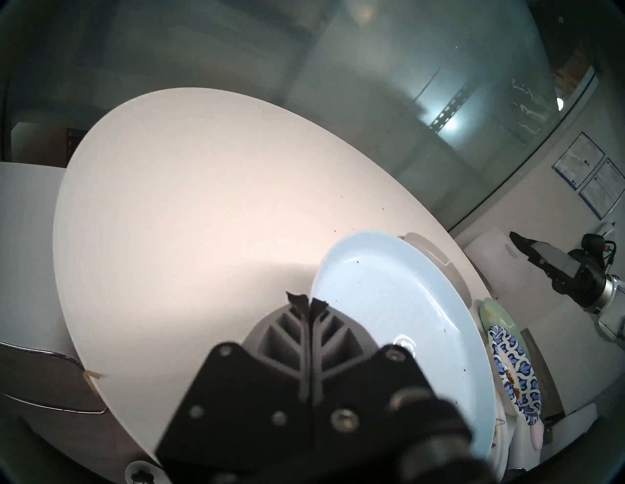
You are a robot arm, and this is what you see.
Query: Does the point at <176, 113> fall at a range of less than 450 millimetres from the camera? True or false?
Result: True.
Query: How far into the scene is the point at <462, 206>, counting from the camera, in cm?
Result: Around 181.4 centimetres.
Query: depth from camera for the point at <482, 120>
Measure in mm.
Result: Around 1101 millimetres.
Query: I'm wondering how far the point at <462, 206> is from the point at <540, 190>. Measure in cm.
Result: Around 61.6 centimetres.
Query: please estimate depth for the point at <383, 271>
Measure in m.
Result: Around 0.222 metres.
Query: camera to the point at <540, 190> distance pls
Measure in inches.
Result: Around 58.8 inches.
